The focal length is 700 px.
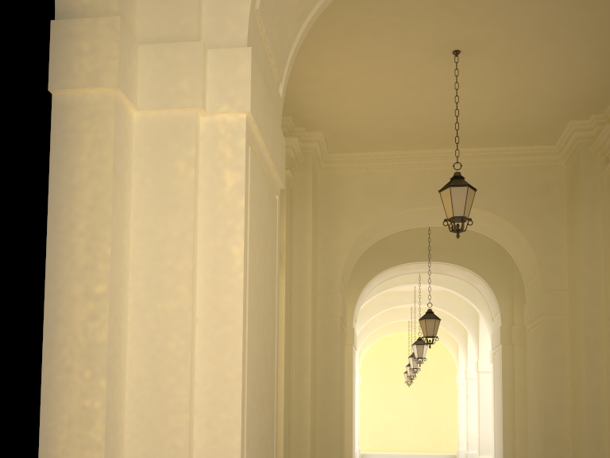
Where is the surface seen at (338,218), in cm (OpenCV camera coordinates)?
(63, -19, 1328)

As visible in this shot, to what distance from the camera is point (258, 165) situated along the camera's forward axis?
16.5 feet

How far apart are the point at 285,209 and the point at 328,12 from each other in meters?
3.38

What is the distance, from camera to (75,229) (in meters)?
4.15

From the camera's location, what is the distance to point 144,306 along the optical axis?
4.29 metres

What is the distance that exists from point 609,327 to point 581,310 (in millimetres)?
578

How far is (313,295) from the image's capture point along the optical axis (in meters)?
12.2

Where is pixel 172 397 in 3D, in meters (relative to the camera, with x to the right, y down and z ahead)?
(-0.80, 1.00, 4.11)

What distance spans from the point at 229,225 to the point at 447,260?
13.5m

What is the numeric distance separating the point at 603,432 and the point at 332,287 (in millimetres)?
5258

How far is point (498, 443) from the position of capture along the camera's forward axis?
655 inches

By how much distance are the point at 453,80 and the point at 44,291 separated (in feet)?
26.3

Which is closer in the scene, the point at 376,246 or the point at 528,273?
the point at 528,273

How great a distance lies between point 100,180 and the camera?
13.8 ft

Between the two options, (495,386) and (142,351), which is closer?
(142,351)

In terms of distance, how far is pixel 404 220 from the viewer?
13.9m

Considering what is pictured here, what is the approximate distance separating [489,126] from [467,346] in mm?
18619

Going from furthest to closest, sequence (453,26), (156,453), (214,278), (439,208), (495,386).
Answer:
(495,386)
(439,208)
(453,26)
(214,278)
(156,453)

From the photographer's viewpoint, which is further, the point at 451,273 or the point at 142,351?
the point at 451,273

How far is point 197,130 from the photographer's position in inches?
181

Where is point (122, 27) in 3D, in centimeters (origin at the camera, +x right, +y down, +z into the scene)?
(-108, -117, 445)

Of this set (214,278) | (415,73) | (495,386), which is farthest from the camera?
(495,386)

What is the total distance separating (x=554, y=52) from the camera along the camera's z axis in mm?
9989
